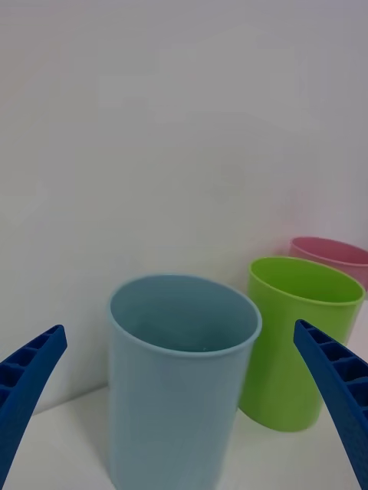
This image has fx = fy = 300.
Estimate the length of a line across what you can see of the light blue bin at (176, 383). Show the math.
Physical size ~ 13.8 cm
Edges: (109, 382), (243, 382)
Apparent size = 243 - 109 = 134 px
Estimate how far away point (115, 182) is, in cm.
39.6
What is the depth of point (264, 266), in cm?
51.4
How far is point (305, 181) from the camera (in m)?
0.634
